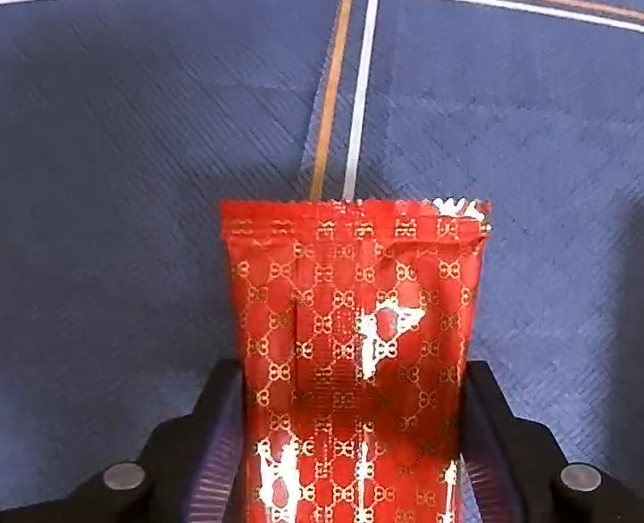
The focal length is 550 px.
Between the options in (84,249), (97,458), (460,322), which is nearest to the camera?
(460,322)

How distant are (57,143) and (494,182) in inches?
5.78

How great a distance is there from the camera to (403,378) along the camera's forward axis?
10.8 centimetres

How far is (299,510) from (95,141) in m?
0.135

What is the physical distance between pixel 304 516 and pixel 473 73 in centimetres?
14.5

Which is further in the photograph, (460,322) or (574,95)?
(574,95)

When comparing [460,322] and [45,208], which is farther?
[45,208]

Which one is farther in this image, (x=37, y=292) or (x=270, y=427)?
(x=37, y=292)

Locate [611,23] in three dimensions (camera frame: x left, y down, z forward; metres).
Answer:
(-0.113, -0.092, 0.178)

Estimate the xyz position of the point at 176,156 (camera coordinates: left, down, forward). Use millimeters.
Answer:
(46, -33, 169)

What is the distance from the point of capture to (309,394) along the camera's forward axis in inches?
4.29

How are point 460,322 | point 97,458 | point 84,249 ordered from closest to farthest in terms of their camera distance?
point 460,322, point 97,458, point 84,249

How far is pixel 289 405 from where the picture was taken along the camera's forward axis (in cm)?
10.9

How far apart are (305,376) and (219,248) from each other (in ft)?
0.202

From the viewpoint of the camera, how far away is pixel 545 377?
0.140m

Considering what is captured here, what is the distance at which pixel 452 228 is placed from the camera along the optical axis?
11.0 cm

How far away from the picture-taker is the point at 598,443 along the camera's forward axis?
133 mm

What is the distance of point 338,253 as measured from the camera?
0.110m

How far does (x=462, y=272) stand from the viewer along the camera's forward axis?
0.358 feet

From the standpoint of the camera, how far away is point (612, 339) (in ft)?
0.466

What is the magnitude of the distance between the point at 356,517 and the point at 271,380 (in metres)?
0.034

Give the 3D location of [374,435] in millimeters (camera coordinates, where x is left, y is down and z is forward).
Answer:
(-10, 35, 108)

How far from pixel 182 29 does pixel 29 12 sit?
0.266ft
